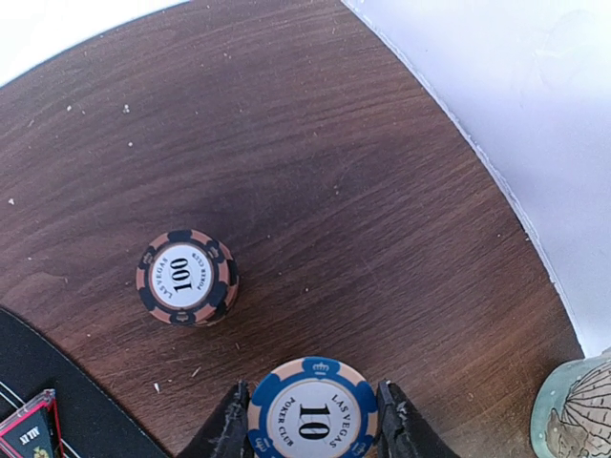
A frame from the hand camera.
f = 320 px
> How far back from the lens is the mat at pixel (48, 382)? I need it in inches.
5.0 inches.
> Depth check: is the point at (254, 135) in front of the point at (412, 70) from the camera's point of view? Return a boolean.
True
> From this vantage point, how far off is the point at (410, 285)? I need it in inches.
6.8 inches.
> What is the depth separation between the point at (48, 175) and the point at (289, 61), the farther of the two? I need it in inches.
2.0 inches.
> Estimate depth: the point at (190, 210). I need it in inches.
6.9 inches.
> Tell me how far into the scene the point at (103, 259) sits, measured from the camera. I need it in inches.
6.3 inches.
> how far is the mat at pixel (48, 382) from the point at (190, 210) in real life
I need it in inches.
5.4 inches.
